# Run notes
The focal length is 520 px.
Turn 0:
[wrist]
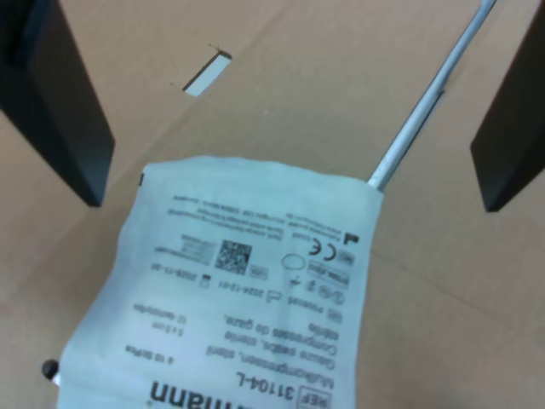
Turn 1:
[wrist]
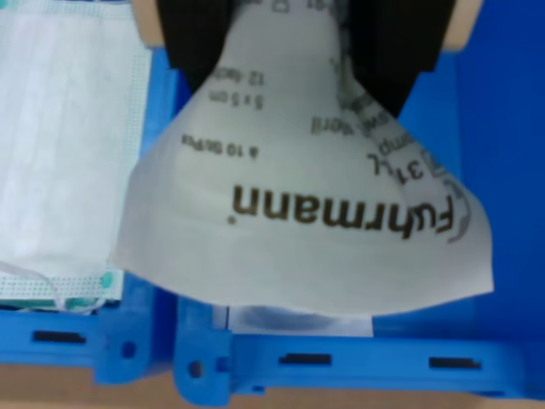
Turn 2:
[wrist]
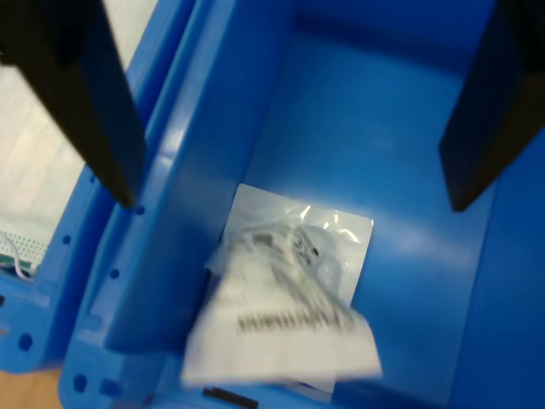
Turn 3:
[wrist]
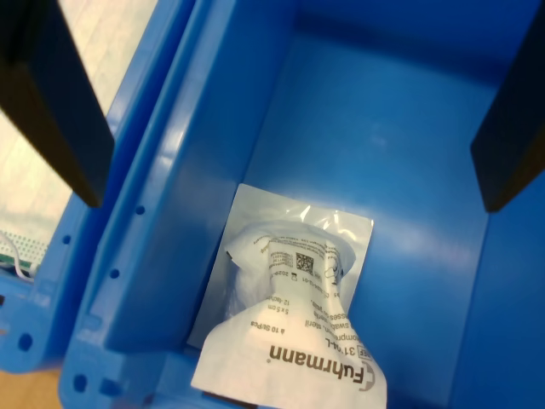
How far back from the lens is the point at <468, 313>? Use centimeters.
25.3

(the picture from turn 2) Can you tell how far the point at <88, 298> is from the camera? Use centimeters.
15.1

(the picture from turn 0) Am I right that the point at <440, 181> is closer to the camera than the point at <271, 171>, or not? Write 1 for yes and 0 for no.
0

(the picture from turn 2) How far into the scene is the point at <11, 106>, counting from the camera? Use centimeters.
27.8

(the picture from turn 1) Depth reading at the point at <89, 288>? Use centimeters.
24.9

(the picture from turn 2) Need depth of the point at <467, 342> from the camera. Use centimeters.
24.5

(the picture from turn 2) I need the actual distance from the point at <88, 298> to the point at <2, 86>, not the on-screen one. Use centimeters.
18.3

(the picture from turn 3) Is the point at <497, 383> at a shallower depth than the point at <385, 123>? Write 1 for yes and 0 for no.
1

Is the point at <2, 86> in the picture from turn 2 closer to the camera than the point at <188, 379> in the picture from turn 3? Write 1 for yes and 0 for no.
0

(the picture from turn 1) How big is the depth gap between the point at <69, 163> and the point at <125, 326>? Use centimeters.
11.3

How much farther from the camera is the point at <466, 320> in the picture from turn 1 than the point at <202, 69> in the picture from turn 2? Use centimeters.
9.7

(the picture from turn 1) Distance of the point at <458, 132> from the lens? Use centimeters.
30.1

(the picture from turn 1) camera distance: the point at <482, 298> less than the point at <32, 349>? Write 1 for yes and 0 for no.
0

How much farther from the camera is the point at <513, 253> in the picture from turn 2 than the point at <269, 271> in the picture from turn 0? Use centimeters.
8.5

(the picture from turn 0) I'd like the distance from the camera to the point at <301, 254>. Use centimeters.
14.2

